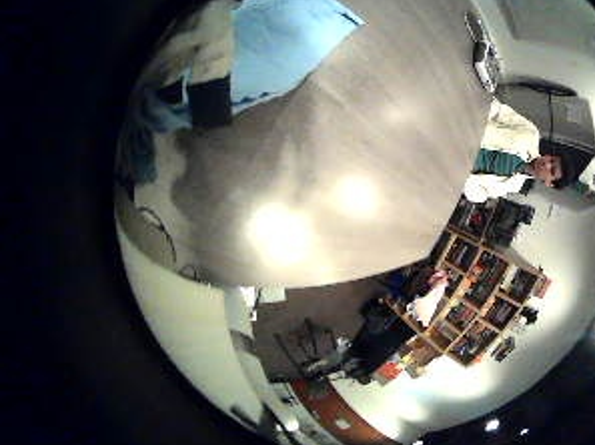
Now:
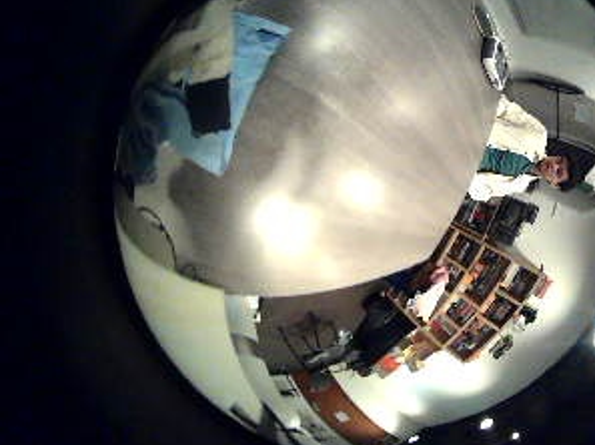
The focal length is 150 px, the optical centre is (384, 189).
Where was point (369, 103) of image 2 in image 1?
[370, 101]
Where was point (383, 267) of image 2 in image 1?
[383, 264]
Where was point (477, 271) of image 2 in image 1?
[476, 274]
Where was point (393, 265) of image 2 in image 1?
[393, 261]
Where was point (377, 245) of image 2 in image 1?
[377, 240]
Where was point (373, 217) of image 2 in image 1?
[374, 211]
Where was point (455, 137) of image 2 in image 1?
[450, 136]
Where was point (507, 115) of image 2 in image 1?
[500, 117]
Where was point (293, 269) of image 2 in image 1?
[294, 263]
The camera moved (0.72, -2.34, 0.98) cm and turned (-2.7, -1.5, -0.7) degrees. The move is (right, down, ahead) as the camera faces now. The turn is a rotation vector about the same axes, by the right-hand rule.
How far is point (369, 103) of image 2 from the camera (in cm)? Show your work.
In image 1: (370, 101)
Lens distortion: too large to triangulate
Depth by eye ≈ 19.1 cm
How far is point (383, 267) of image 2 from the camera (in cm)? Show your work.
In image 1: (383, 264)
Lens distortion: small
Corrected for the turn = (383, 264) rotated by (2.7, 1.5, 0.7) degrees = (386, 255)
Parallax in y = 255 - 267 = -12 px
Pixels from centre = 255 - 189 = 66 px
Depth = (focal length × move down - pixels from centre × move ahead) / parallax = (150 × (-2.34) - 66 × 0.98) / (-12) = (-351 - 64.68) / (-12) = -415.68 / (-12) = 34.6 cm
